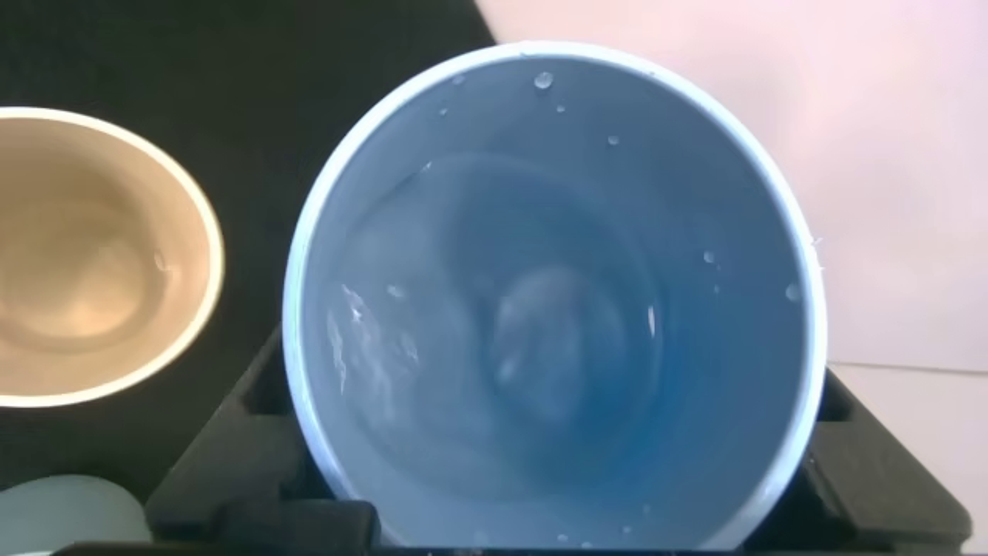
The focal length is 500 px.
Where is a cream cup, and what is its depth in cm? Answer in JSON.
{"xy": [77, 278], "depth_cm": 21.1}
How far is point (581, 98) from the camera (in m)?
0.088
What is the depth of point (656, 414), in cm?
10.8
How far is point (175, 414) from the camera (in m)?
0.231
